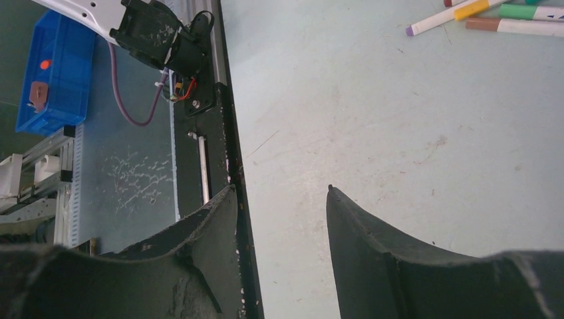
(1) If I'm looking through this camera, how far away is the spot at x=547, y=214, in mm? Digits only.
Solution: 255
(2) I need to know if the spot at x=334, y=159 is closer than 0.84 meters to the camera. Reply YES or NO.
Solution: YES
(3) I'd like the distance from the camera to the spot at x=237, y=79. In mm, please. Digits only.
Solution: 487
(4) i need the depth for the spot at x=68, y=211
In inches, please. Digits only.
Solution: 27.5
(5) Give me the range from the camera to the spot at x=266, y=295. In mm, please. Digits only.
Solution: 386
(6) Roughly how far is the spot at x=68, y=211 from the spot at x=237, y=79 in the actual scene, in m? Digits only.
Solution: 0.564
